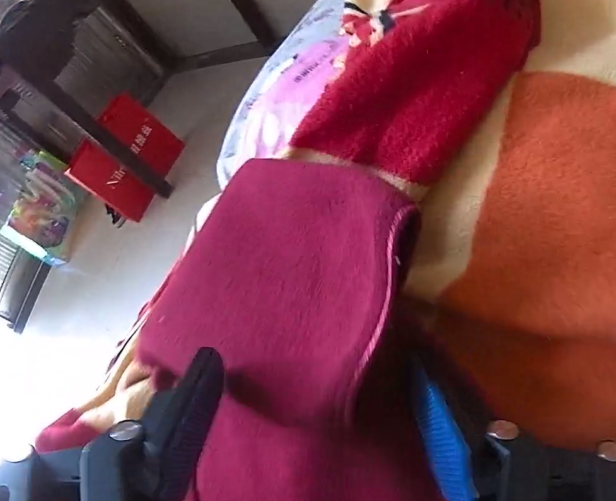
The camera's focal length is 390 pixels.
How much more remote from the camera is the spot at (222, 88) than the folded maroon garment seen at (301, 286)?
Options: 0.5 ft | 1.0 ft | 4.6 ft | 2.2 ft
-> 4.6 ft
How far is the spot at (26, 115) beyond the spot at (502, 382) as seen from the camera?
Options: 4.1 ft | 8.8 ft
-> 4.1 ft
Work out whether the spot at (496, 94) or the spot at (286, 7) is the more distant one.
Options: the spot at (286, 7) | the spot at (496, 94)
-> the spot at (286, 7)
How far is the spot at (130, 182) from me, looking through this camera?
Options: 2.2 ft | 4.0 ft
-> 4.0 ft
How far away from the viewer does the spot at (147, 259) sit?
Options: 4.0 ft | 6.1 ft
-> 4.0 ft
